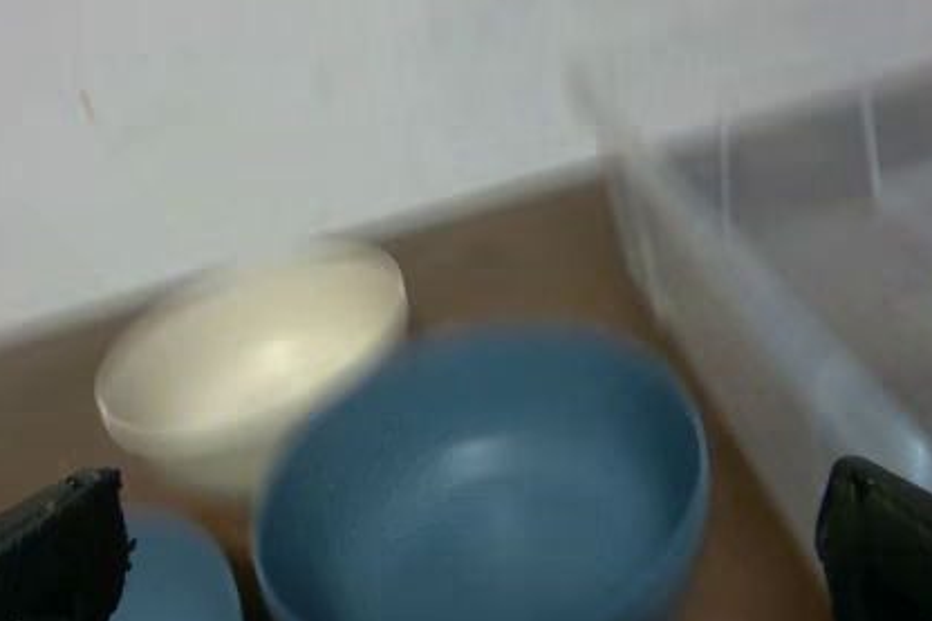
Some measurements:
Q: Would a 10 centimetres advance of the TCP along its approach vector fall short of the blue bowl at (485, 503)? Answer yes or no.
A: yes
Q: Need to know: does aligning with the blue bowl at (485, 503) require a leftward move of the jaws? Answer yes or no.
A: no
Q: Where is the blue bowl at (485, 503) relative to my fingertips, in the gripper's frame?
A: right: 1.2 centimetres, then down: 17.9 centimetres, then forward: 17.3 centimetres
